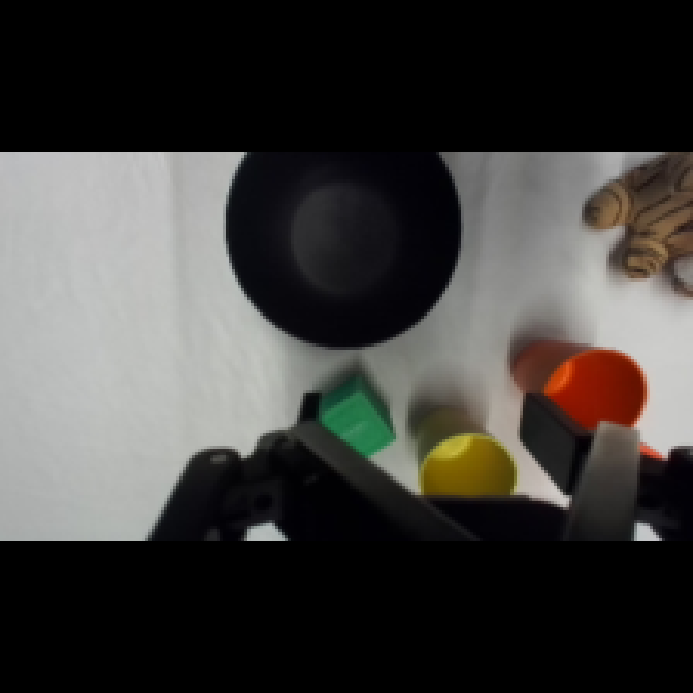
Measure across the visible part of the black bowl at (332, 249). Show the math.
Actual span: about 17.3 cm
Edge pixels: (230, 250), (459, 250)
Span in the image = 459 - 230 = 229 px
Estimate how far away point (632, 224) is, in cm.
31.6
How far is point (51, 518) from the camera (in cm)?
40.8
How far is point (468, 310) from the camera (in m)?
0.349
